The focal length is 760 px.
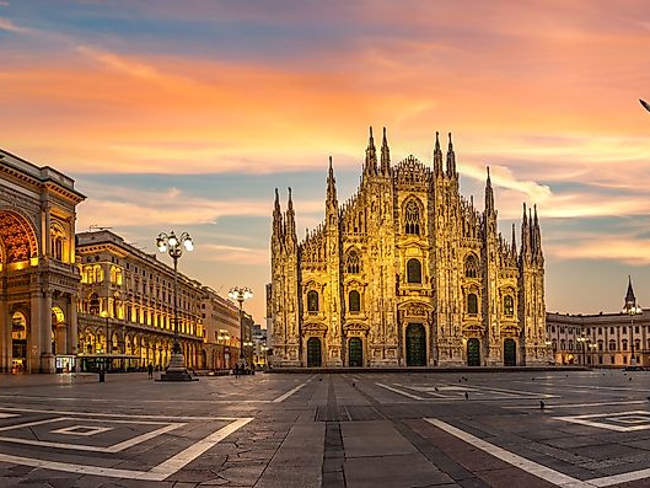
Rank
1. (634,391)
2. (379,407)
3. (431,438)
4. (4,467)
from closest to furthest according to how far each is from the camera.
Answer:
(4,467)
(431,438)
(379,407)
(634,391)

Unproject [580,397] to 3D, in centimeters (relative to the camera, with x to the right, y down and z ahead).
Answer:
(819, 492, 2443)

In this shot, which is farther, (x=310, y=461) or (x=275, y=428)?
(x=275, y=428)

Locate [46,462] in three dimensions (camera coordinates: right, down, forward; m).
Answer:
(-3.74, 2.94, 10.11)

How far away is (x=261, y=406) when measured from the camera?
70.6 ft

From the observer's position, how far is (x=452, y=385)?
38924 mm

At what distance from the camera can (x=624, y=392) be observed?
91.3ft

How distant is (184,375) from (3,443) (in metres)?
32.2

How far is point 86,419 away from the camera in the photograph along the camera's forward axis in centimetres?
1656

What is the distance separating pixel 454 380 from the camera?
164ft

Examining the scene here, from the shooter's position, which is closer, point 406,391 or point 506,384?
point 406,391

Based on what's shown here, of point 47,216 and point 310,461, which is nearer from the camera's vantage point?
point 310,461

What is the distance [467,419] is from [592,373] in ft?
208

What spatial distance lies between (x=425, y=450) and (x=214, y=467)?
3263mm

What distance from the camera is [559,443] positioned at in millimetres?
11897

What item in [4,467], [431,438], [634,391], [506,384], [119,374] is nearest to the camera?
[4,467]

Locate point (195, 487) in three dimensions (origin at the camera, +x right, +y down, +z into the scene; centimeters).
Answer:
(-144, 272, 845)

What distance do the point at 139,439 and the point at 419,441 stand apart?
465cm

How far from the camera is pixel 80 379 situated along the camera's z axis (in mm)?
54313

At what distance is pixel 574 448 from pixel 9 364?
227ft

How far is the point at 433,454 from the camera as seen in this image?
10847 mm

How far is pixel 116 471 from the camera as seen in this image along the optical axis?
9.41 metres

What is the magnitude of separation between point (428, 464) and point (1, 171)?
227 feet
